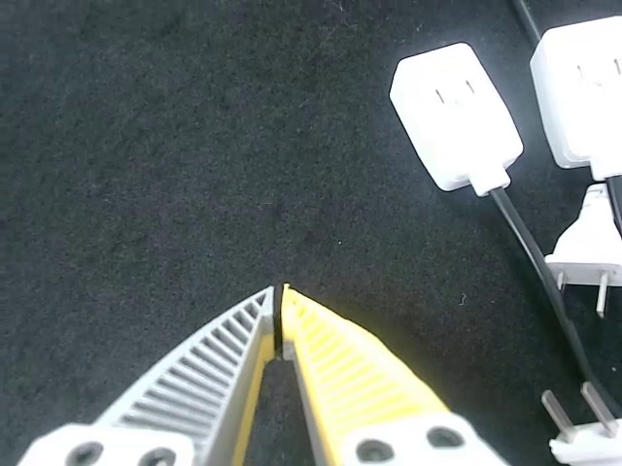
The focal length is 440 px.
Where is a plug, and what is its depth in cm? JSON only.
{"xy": [450, 107], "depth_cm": 15.6}
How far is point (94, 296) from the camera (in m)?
0.158
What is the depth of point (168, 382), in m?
0.090
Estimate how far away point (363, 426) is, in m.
0.080
